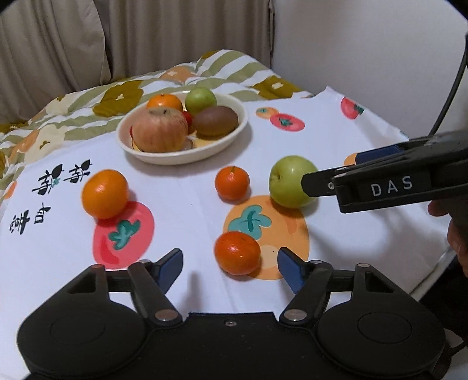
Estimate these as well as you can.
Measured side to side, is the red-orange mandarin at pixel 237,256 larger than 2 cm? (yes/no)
Yes

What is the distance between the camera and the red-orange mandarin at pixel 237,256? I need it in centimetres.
16.7

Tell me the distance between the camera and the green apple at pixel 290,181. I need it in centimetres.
20.3

